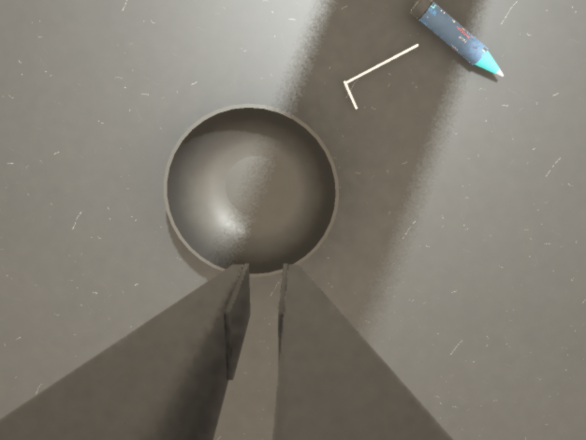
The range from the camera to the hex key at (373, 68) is 34.3 centimetres.
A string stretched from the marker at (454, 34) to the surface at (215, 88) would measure 21.6 centimetres.
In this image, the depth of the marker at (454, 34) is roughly 32.5 centimetres.
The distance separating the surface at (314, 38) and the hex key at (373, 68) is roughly 5.9 centimetres.
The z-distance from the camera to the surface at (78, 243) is 38.5 centimetres.
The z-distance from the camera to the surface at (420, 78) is 34.9 centimetres.
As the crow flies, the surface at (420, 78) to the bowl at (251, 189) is 19.1 centimetres.
